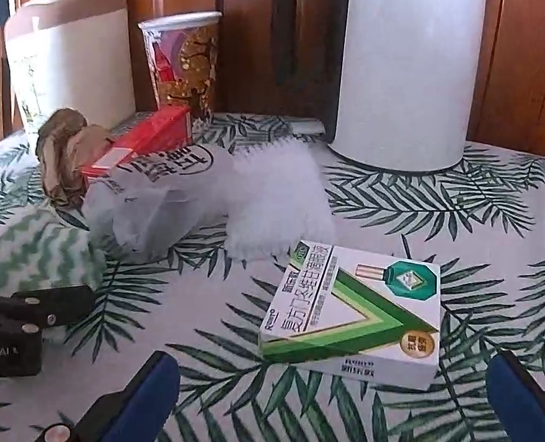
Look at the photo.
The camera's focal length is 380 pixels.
Q: Distance of pixel (514, 17) from the lens?
A: About 30.8 centimetres.
Q: Less than 22 centimetres between the lens and pixel (251, 377)? Return a boolean.
A: True
Q: Looking at this photo, is pixel (343, 141) or pixel (475, 374) farther from where the picture was taken?
A: Pixel (343, 141).
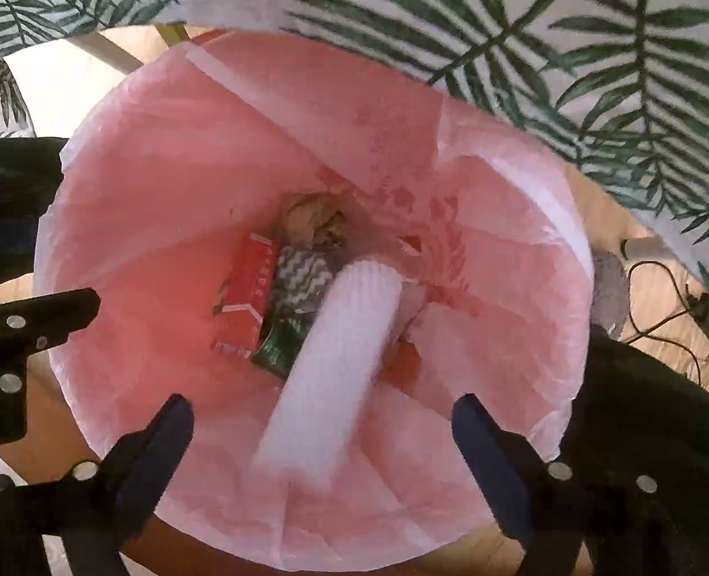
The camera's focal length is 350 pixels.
Q: Distance of pixel (312, 559) from the lens?
A: About 15.3 centimetres.
Q: Less than 30 centimetres between the lens and pixel (341, 535)? Return a boolean.
A: True
Q: Looking at this photo, is pixel (332, 464) or pixel (89, 116) farther from where the picture was taken?
A: Pixel (332, 464).
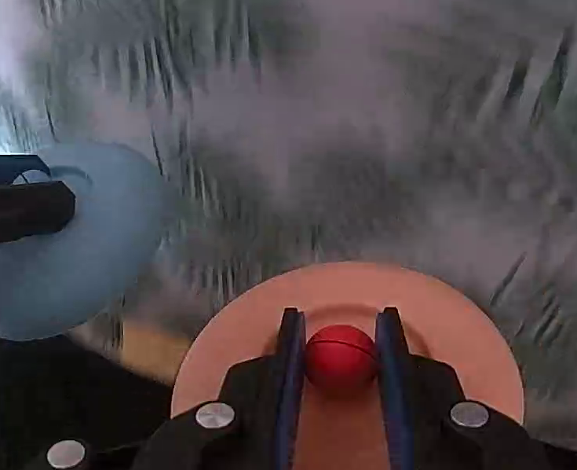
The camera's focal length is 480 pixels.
Q: Distance of pixel (60, 189) from the lens?
A: About 14.5 centimetres.
Q: Less than 9.4 centimetres between the lens and pixel (182, 452)? Return a boolean.
A: True
Q: Looking at this photo, is pixel (356, 371) or pixel (388, 240) farther from where the picture was taken?
A: Pixel (388, 240).
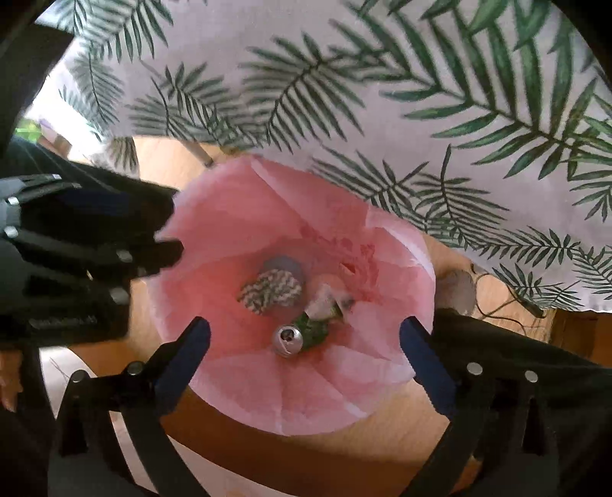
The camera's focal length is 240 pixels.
Q: Distance of pixel (290, 378) from the lens?
A: About 29.1 centimetres.
Q: Less than 5.6 centimetres between the lens and pixel (281, 104)? Return a boolean.
A: False
Q: Looking at this photo, is pixel (464, 281) or pixel (120, 141) farther from where the picture was taken?
A: Pixel (464, 281).
